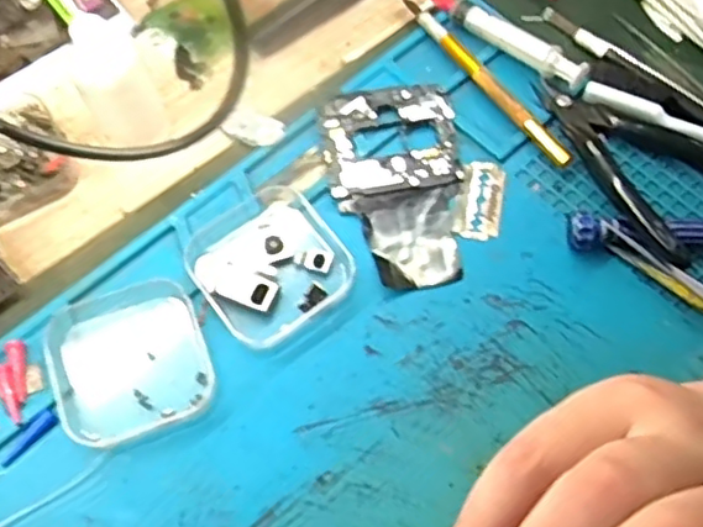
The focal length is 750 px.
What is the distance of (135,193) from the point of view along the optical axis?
383mm

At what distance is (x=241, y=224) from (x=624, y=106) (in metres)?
0.197

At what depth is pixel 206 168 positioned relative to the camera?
1.257ft

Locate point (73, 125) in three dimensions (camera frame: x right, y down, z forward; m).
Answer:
(-0.146, -0.073, 0.398)

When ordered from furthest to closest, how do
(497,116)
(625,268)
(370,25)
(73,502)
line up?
(370,25)
(497,116)
(625,268)
(73,502)

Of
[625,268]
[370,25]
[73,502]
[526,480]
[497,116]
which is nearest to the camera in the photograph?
[526,480]

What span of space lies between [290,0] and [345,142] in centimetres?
10.8

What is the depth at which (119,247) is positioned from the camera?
36.5 cm

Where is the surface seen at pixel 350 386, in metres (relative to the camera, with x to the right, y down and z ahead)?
(0.000, 0.054, 0.329)

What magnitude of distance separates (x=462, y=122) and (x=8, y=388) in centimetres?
24.6

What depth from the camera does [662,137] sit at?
14.45 inches

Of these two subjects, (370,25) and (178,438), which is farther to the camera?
(370,25)

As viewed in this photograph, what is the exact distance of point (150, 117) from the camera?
38.3 centimetres

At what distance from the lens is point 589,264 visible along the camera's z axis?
1.134 feet

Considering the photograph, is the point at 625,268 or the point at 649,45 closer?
the point at 625,268

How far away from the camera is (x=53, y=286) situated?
0.358 metres

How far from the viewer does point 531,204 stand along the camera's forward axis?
0.363m

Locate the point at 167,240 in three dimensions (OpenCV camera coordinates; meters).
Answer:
(-0.087, -0.011, 0.358)

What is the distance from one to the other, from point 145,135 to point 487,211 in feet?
0.579

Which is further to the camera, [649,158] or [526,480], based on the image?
[649,158]

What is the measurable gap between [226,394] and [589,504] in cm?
20.6

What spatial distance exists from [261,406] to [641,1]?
0.991ft

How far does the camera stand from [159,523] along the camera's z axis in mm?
308
